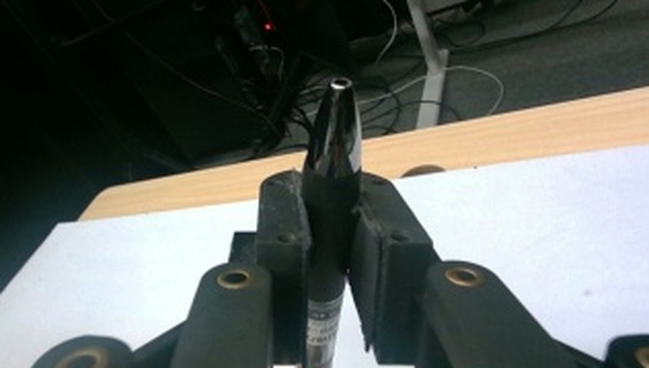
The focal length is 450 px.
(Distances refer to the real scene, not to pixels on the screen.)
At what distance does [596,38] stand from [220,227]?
54.10 inches

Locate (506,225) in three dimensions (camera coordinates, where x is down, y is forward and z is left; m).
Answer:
(0.029, 0.323, -0.125)

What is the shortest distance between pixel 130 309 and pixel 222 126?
1191 mm

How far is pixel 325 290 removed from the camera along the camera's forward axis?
101mm

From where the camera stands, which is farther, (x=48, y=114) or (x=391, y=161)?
(x=48, y=114)

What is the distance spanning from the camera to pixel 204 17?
1.393m

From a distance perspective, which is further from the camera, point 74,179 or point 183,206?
point 74,179

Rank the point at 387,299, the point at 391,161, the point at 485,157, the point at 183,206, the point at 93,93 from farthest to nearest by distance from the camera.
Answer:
the point at 93,93 → the point at 183,206 → the point at 391,161 → the point at 485,157 → the point at 387,299

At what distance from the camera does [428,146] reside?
44.9 cm

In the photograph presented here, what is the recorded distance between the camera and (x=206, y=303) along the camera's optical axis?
0.065m

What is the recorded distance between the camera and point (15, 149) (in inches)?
48.08

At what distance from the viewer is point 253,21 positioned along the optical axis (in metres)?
1.780

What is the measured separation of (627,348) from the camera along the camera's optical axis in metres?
0.063

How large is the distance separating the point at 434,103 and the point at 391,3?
17.60 inches

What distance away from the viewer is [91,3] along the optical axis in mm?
1234

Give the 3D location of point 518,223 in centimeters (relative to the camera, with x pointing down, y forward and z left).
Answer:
(2.7, 32.0, -13.2)

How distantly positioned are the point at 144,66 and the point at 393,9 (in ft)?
2.947

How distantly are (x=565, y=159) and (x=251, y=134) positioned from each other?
1337 millimetres

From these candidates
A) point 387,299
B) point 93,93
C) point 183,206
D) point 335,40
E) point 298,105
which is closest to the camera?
point 387,299

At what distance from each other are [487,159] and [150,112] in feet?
4.391

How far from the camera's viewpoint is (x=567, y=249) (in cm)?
29.2

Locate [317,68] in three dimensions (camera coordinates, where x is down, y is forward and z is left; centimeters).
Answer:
(-47.8, 185.7, 3.4)

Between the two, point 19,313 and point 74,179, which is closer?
point 19,313
